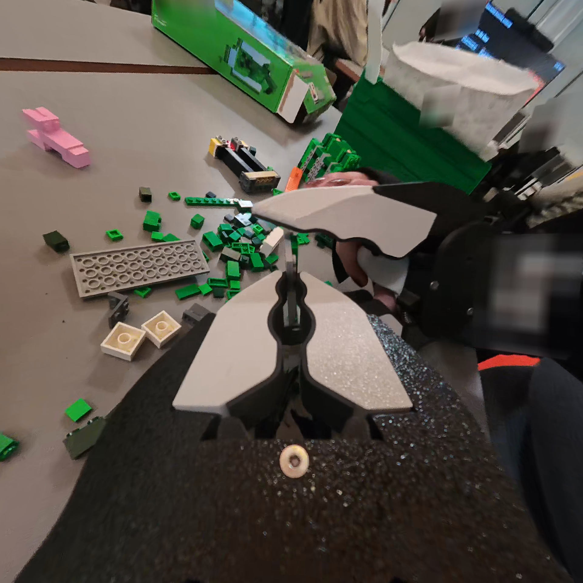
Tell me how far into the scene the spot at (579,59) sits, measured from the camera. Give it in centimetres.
400.2
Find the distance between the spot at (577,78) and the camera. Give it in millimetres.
4071
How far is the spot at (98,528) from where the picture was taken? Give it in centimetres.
4.1
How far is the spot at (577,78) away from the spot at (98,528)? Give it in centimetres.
722.1
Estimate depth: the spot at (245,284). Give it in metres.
0.216
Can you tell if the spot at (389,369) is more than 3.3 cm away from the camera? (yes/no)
Yes.
